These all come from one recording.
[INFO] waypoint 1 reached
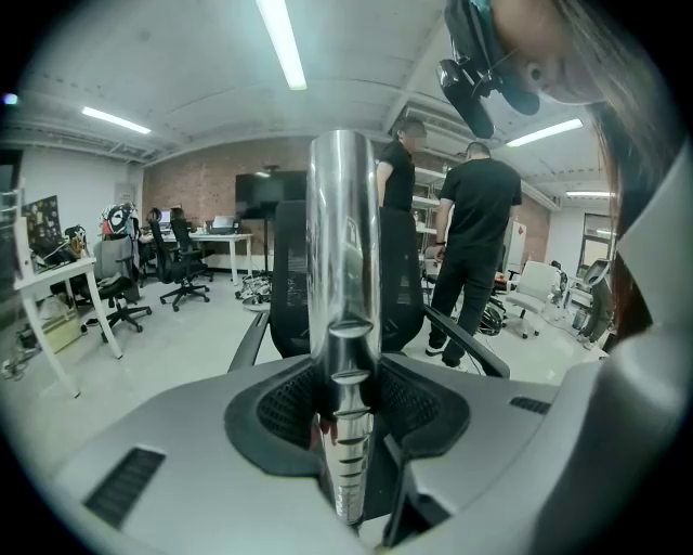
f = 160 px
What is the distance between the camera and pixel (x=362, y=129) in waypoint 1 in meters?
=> 2.44 meters
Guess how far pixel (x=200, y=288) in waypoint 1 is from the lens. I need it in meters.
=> 2.04 meters
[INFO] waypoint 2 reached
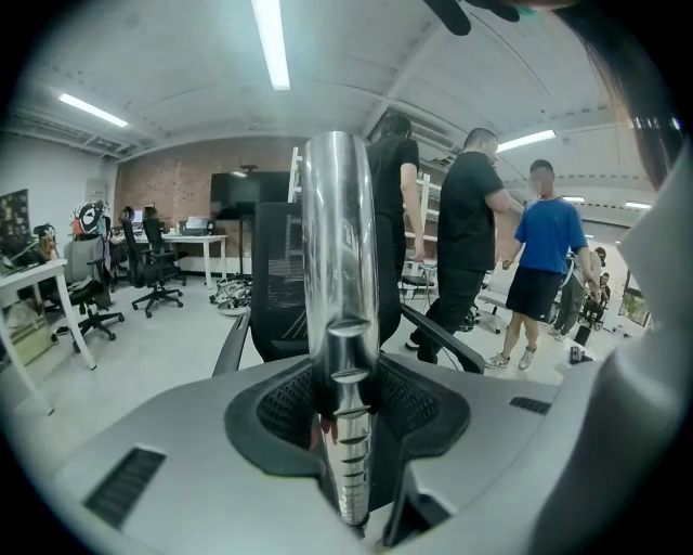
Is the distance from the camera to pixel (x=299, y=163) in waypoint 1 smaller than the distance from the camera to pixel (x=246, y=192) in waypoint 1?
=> no
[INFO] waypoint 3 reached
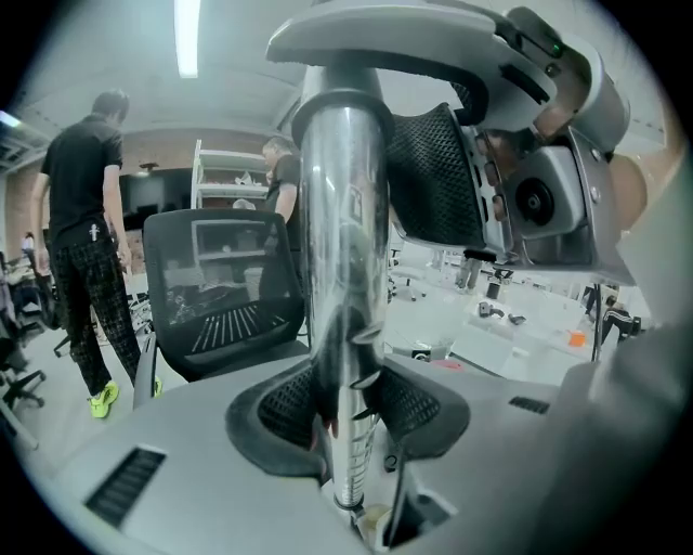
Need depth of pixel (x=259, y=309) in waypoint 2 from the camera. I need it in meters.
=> 0.42 meters
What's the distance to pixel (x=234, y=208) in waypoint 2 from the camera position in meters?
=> 2.16 meters
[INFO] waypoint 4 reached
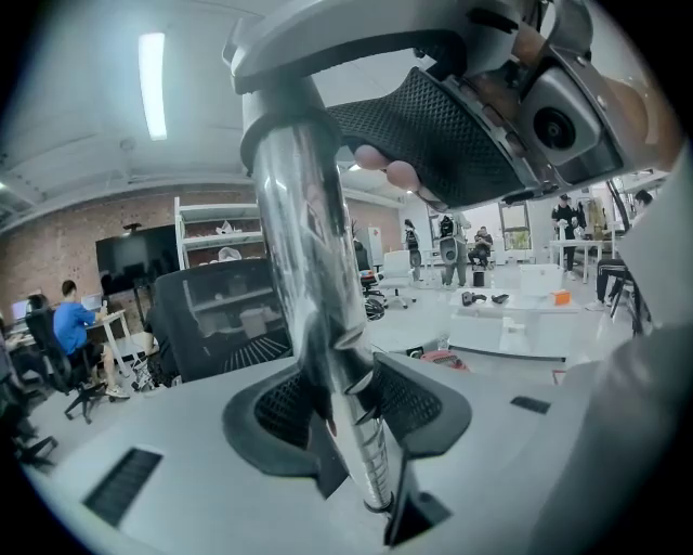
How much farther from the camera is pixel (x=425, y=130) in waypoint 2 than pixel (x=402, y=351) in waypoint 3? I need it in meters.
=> 1.28 meters
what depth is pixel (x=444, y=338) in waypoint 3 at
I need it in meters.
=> 1.51 meters
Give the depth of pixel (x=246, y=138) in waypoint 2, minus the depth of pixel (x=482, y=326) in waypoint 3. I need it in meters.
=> 1.19 meters
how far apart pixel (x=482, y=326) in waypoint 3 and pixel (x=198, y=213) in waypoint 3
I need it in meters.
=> 1.82 meters
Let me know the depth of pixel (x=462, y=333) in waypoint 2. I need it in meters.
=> 1.69 meters
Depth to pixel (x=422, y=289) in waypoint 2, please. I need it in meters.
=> 2.97 meters
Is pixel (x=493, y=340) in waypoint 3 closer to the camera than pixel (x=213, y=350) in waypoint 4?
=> no
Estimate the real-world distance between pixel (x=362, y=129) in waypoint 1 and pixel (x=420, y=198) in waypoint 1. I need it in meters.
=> 1.77 meters
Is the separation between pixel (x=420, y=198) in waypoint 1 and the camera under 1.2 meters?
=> no
